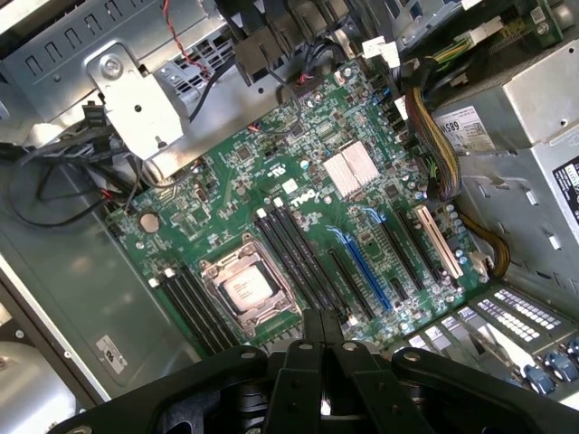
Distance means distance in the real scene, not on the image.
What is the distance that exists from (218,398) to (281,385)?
2.2cm

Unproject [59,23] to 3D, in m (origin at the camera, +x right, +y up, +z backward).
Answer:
(-0.176, 0.151, -0.270)

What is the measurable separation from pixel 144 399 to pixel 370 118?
33.3 cm

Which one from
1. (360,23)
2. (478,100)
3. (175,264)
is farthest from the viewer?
(175,264)

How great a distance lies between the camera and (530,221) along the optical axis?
27.0cm

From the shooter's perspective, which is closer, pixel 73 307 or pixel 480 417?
pixel 480 417

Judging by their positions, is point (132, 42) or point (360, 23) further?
point (360, 23)

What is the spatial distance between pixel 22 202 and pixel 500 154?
1.217ft

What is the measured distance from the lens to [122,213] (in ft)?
1.23

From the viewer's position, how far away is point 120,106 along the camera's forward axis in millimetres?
278

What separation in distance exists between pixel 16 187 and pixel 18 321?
116mm

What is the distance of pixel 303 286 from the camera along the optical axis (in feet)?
1.25

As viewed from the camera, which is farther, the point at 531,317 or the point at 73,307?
the point at 531,317

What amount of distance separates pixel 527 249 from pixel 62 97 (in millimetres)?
401

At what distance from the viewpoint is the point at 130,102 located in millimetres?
277

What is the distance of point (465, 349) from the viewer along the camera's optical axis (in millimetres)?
356

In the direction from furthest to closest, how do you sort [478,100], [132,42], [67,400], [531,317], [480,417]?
[67,400]
[531,317]
[132,42]
[478,100]
[480,417]

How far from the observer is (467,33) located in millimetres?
278

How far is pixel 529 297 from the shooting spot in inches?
13.36

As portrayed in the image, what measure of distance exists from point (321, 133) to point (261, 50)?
10.8cm

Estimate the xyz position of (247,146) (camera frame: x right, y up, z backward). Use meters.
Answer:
(-0.042, 0.077, -0.363)

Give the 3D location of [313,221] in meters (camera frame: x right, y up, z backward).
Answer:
(0.026, -0.001, -0.375)

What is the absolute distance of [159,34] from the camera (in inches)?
10.72
